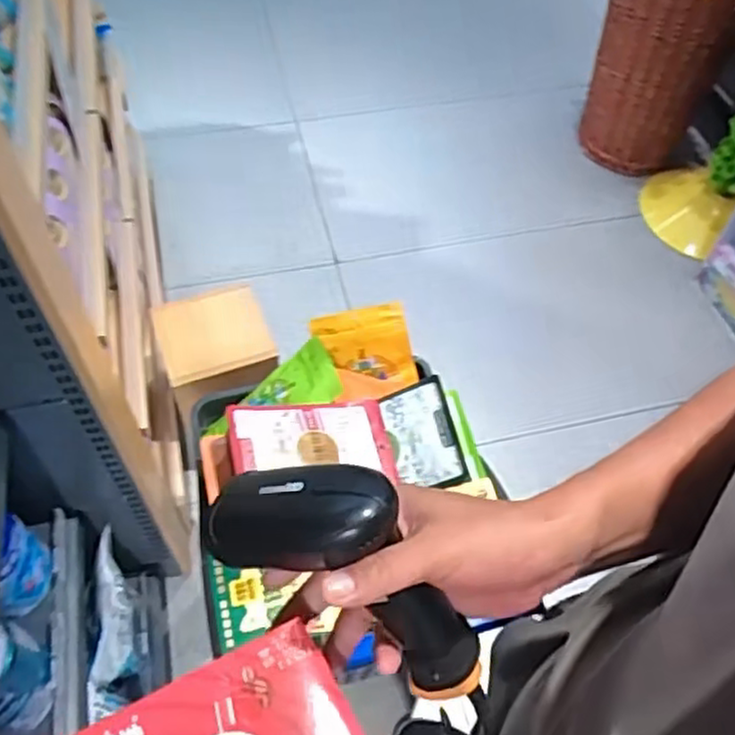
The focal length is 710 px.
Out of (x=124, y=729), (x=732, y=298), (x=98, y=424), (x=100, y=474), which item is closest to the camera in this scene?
(x=124, y=729)

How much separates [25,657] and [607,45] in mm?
1819

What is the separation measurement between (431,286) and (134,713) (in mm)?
1656

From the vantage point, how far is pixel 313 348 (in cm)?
106.5

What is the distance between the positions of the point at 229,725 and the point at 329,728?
0.153 ft

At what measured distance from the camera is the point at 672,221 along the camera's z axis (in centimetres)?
200.0

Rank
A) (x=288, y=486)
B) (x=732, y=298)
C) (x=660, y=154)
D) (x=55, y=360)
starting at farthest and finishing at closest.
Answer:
(x=660, y=154)
(x=732, y=298)
(x=55, y=360)
(x=288, y=486)

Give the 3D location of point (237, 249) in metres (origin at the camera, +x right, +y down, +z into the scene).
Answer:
(-0.340, -0.308, 1.853)

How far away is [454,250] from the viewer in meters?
1.915

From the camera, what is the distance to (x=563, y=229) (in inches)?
76.68

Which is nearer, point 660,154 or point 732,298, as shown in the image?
point 732,298

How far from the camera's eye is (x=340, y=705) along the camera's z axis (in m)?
0.353

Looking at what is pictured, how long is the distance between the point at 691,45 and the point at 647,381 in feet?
2.802

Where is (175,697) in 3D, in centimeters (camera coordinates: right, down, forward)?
(-9.1, 15.6, 34.1)

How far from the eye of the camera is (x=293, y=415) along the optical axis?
857 mm

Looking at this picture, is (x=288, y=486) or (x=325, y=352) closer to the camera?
(x=288, y=486)

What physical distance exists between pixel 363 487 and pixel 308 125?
1.856 m

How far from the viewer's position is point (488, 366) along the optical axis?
1.956m

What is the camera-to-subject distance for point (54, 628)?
950 millimetres

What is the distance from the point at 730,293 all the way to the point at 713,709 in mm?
1776

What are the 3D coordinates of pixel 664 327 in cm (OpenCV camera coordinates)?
(82.0, -11.2, 196.4)

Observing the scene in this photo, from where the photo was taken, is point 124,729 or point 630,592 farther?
point 630,592

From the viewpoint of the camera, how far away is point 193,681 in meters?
0.347
